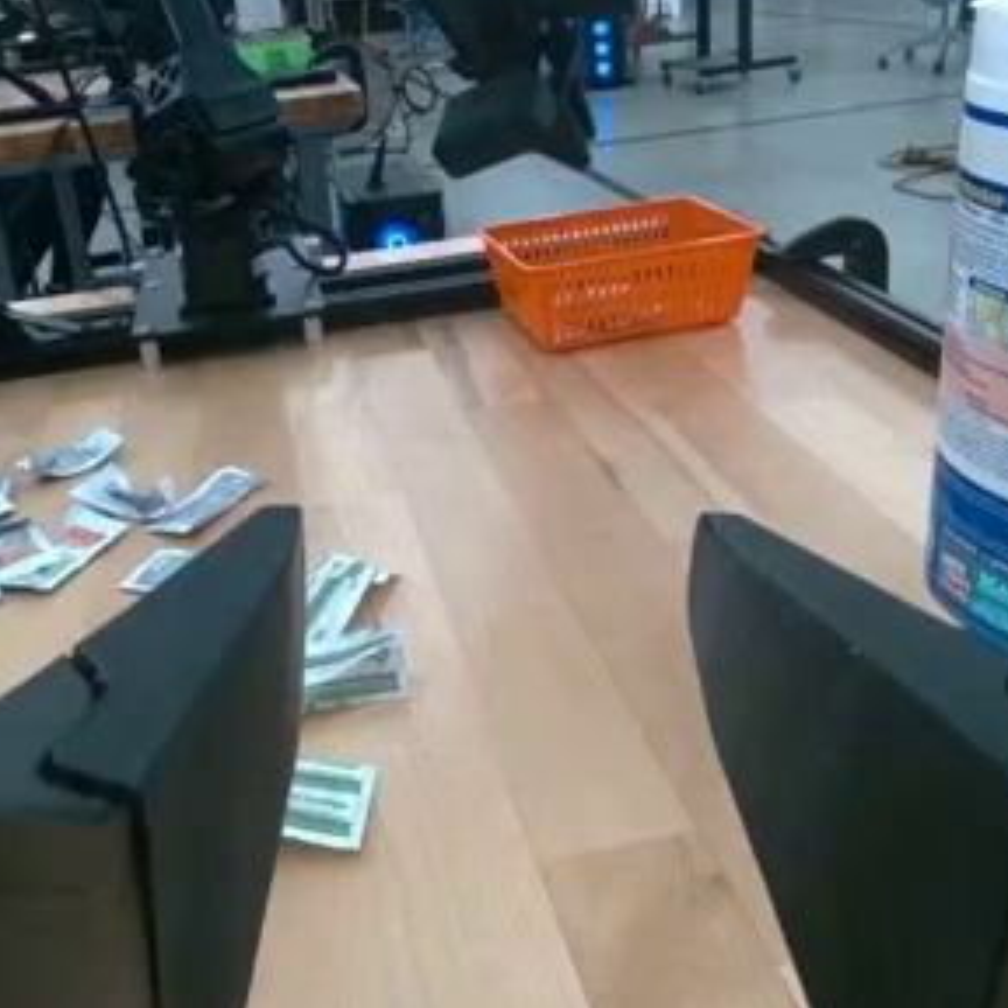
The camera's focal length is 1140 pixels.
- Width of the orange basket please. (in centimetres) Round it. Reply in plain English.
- From the image, the width of the orange basket is estimated at 16 centimetres.
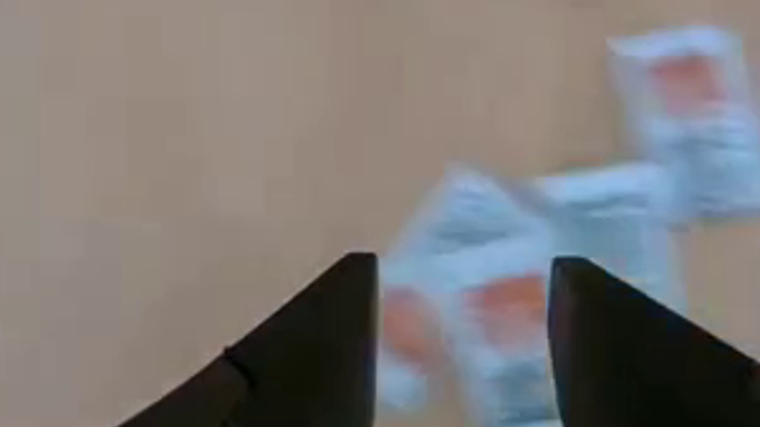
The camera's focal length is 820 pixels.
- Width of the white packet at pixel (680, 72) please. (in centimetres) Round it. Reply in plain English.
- From the image, the width of the white packet at pixel (680, 72) is estimated at 3 centimetres.
